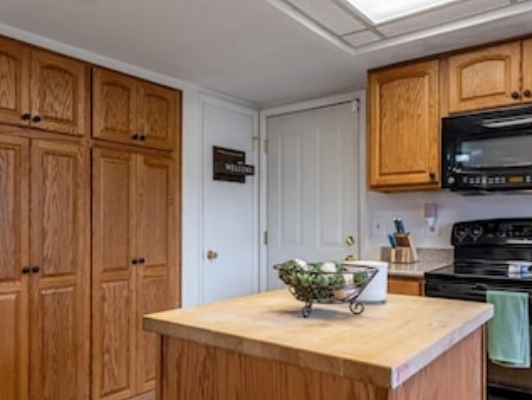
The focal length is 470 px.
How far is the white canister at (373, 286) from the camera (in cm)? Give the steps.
Edge pixels: (370, 260), (370, 304)
Real size: about 13.1 cm
Size in pixels = 304 - 260 = 44 px
Depth = focal length * real size / size in pixels = 470 * 13.1 / 44 = 139.9 cm
